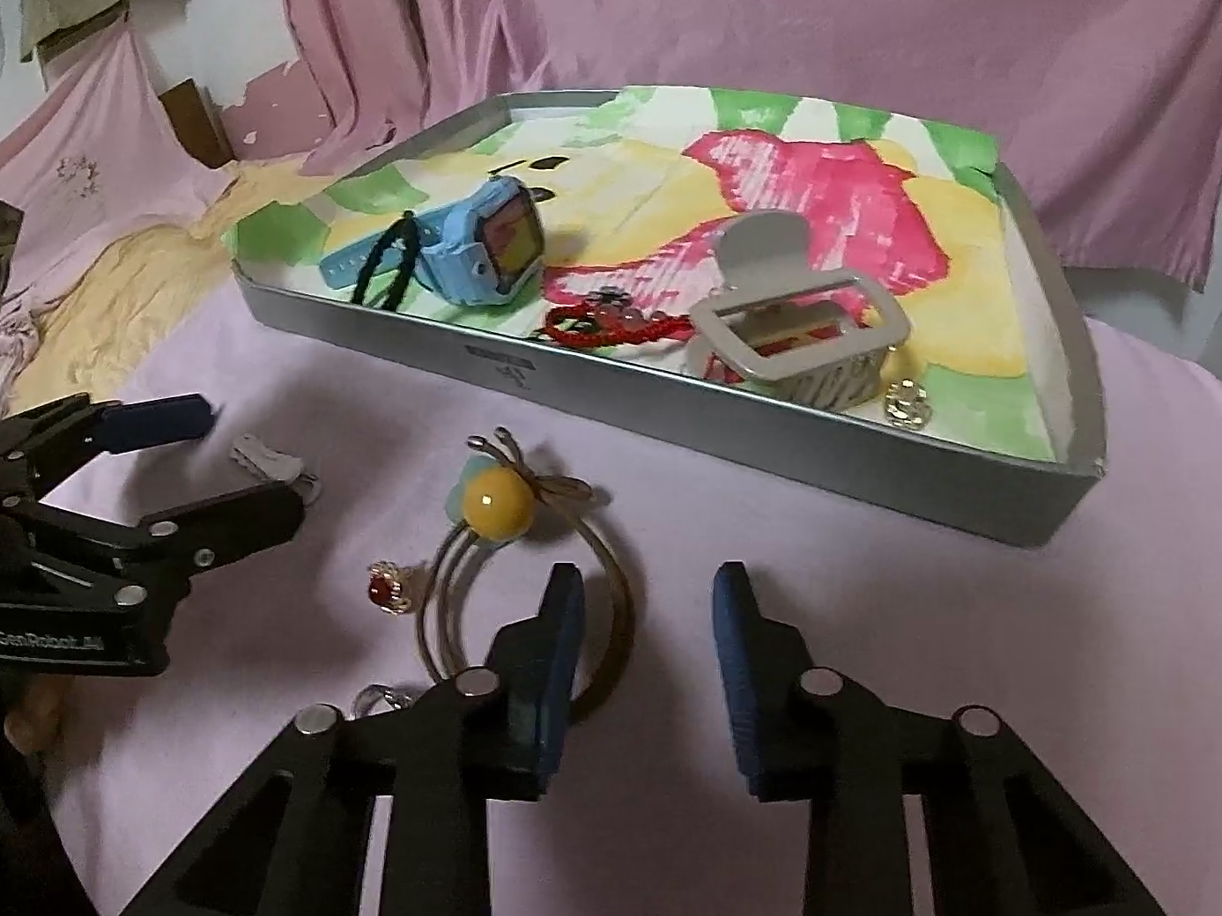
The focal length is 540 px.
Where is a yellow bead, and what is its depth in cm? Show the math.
Position in the image: (497, 501)
Edges: (472, 478), (525, 531)
Size in the image = √((525 − 472)² + (531 − 478)²) = 75 px
Real size ≈ 1.8 cm
Depth = focal length × real size / size in the image = 540 × 1.8 / 75 = 13.0 cm
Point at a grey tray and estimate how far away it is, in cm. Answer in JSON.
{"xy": [987, 493], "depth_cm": 11.3}
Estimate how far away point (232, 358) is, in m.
0.205
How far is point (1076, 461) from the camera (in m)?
0.110
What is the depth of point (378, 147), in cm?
121.4
